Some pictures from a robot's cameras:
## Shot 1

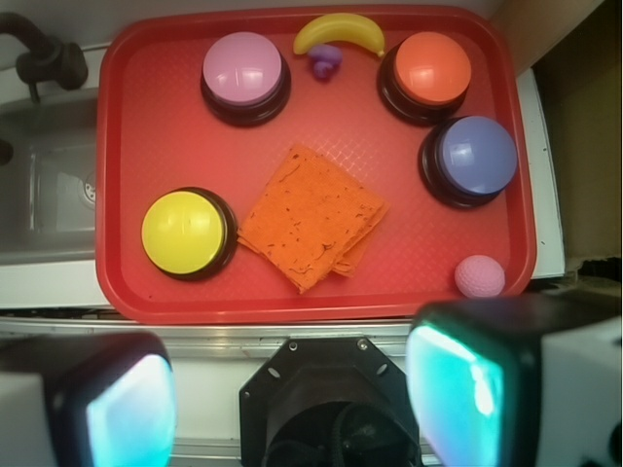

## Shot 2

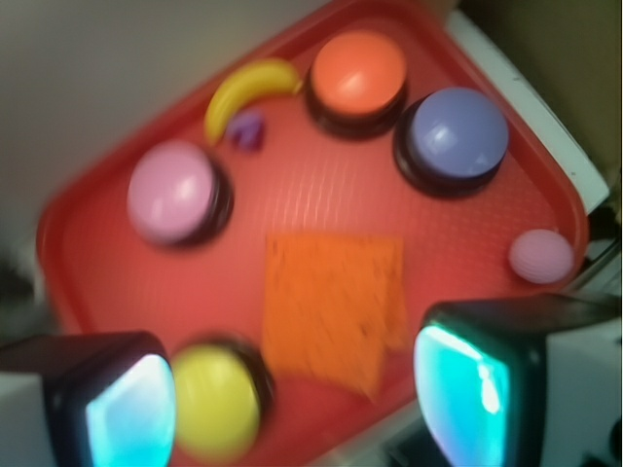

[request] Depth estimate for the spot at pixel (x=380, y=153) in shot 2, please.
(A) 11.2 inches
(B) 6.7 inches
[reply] A
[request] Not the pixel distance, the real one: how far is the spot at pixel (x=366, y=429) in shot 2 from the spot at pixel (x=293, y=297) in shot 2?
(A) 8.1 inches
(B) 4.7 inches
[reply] B
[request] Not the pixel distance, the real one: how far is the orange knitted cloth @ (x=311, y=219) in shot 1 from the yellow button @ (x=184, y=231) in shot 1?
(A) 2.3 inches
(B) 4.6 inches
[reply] B
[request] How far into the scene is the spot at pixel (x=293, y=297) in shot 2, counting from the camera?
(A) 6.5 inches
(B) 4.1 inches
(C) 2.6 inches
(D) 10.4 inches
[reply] D
